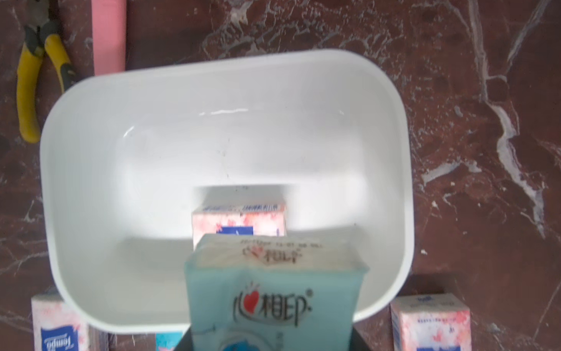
How long would a straight line from the spot at pixel <1, 17> to the spot at pixel <365, 39> be in millimetres? Leave out the unit. 338
What's the distance to the spot at pixel <120, 141> from the camera position in millimetres? Leave out the unit. 228
Compute the depth of the spot at pixel <1, 17> in camera coordinates. [millimetres] Leave out the unit. 235
Camera-to-spot at pixel <365, 39> range in millimetres? Leave out the unit. 230
please estimate depth for the spot at pixel <97, 8>
[millimetres] Leave out the unit. 221
Guess how far the spot at pixel <149, 26> is from the lens. [millimetres] Leave out the unit. 233
